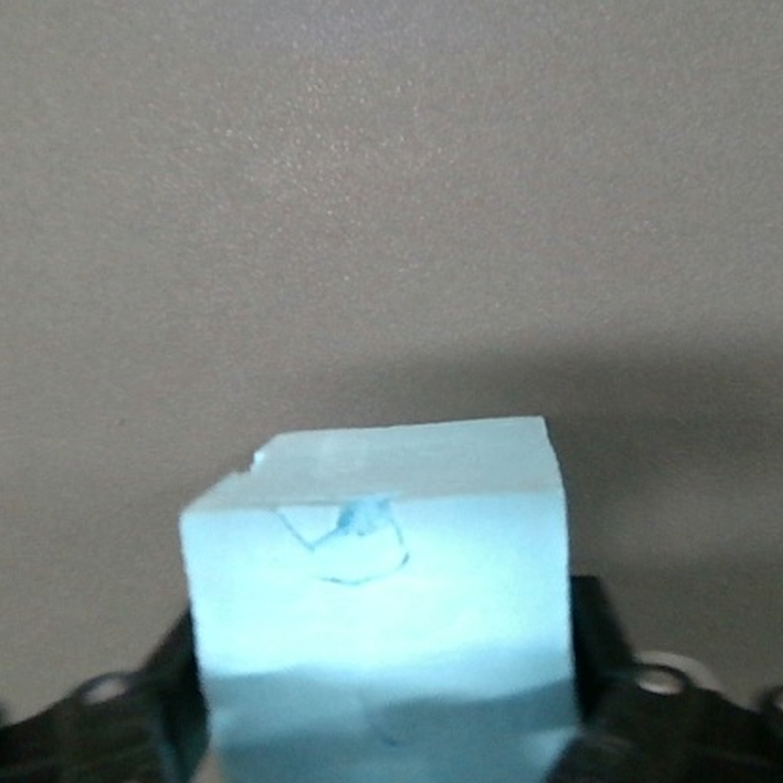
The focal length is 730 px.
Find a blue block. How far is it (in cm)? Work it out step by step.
Position in the image: (378, 576)
Opposite edges: (196, 634), (569, 608)
Apparent span = √((569 - 196)² + (634 - 608)²) = 374 px
Physical span ≈ 5.6 cm
Depth = focal length × physical span / apparent span = 730 × 5.6 / 374 = 10.9 cm
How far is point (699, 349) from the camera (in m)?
0.16
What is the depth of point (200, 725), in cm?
13.1
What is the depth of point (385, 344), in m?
0.16
